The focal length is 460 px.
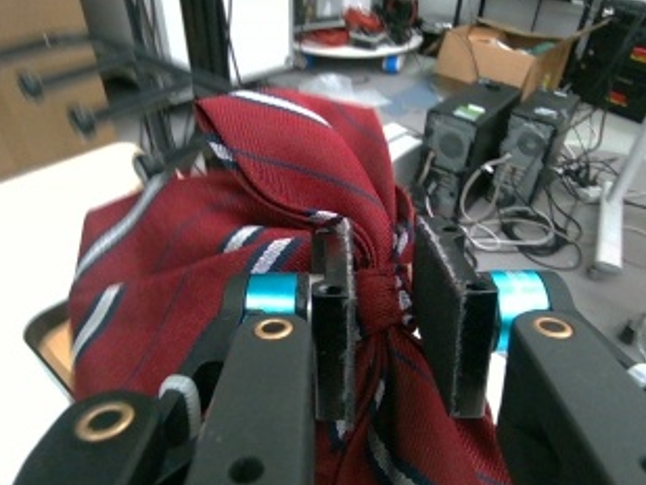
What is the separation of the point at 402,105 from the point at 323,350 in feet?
7.82

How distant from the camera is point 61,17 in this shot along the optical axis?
1586 millimetres

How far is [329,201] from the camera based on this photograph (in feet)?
0.37

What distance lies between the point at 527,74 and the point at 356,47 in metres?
1.04

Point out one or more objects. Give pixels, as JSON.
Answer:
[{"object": "red striped tie", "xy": [239, 222]}]

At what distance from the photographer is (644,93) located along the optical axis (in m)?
2.14

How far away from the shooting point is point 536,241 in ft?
4.68

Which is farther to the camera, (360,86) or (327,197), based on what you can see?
(360,86)

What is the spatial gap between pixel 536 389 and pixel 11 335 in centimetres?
35.6

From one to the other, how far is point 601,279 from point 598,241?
0.391 ft

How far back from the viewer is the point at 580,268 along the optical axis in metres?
1.36

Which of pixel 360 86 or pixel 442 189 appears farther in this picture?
pixel 360 86

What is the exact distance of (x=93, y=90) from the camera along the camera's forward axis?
177.2 cm

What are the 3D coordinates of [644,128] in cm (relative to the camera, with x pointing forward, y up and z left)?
(134.8, 34.8, -98.4)

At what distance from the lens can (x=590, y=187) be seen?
1.68 metres

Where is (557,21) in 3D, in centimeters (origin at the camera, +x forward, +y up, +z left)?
(257.8, 128.2, -136.2)

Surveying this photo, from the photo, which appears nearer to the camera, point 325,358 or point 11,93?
point 325,358

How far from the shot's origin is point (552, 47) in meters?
2.08
